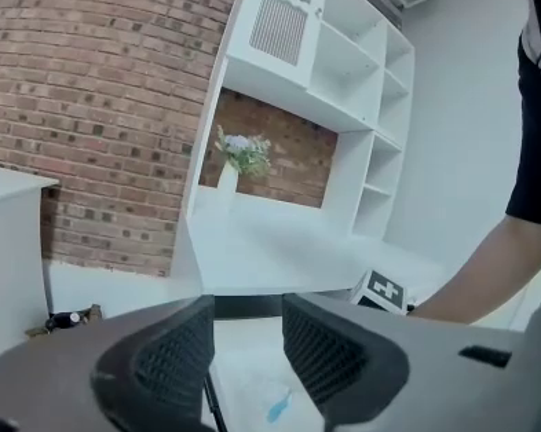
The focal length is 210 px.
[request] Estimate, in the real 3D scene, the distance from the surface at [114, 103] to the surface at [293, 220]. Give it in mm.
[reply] 941 mm
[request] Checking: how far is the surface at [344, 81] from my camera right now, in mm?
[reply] 980 mm
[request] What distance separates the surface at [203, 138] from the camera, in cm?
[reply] 55.7 cm
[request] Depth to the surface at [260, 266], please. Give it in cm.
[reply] 42.4 cm
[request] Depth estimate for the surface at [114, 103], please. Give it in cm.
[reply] 62.3 cm
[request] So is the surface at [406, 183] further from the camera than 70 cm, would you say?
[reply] yes
